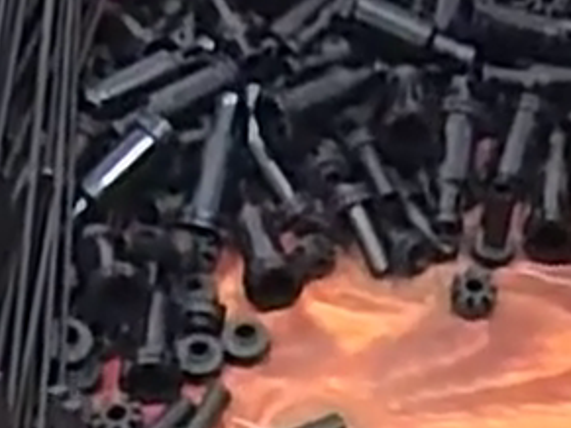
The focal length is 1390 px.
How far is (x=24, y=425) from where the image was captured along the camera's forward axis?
515mm

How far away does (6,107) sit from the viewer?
0.601m

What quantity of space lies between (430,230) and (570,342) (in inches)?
2.98

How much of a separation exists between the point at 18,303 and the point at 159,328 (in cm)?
5.6

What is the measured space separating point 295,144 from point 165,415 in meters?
0.134

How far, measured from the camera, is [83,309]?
0.552 m

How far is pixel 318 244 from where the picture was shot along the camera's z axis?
584 millimetres

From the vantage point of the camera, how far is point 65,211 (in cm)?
56.8

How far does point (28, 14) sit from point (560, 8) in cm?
24.9

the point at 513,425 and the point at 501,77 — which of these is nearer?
the point at 513,425

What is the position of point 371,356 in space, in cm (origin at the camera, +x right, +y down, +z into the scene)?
(3.4, 5.7, 55.4)

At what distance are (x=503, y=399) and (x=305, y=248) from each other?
0.347 ft

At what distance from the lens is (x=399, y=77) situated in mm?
630

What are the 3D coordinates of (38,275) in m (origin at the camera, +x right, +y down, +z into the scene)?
(-0.095, 0.024, 0.544)

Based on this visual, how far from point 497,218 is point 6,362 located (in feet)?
0.695

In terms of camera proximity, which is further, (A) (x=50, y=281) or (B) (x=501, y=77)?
(B) (x=501, y=77)

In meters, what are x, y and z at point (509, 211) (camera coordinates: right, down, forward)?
(0.095, -0.001, 0.591)

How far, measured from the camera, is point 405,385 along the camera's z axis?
54.3 centimetres

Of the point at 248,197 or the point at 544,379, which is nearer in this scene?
the point at 544,379

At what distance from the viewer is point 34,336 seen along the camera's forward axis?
530 millimetres

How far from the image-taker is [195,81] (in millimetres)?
629
